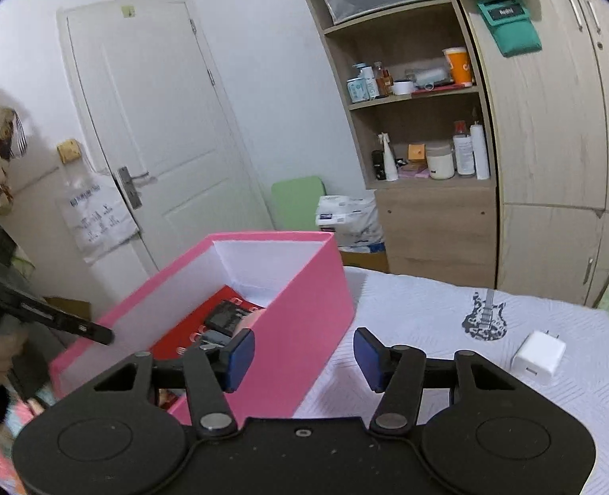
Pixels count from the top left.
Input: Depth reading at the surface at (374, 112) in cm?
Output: Depth: 112.1 centimetres.
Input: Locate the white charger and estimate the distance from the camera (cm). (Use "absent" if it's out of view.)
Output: (538, 357), 18.2 centimetres
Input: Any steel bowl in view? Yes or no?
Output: No.
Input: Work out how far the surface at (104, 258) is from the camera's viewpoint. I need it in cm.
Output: Its depth is about 108.0 centimetres.
